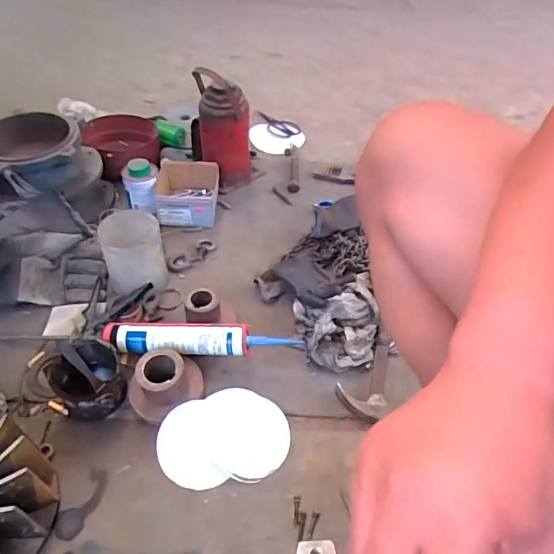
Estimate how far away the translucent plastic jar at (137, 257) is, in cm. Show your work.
Edges: (117, 210), (132, 292)
Physical size ~ 16.6 cm
Size in the image = sqrt((132 - 117)**2 + (292 - 210)**2) = 83 px
Focal length ~ 480 px
Distance from the camera = focal length * physical size / size in the image = 480 * 16.6 / 83 = 96.0 cm
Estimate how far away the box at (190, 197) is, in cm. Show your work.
Edges: (186, 161), (186, 227)
Physical size ~ 15.9 cm
Size in the image = 227 - 161 = 66 px
Distance from the camera = focal length * physical size / size in the image = 480 * 15.9 / 66 = 115.6 cm
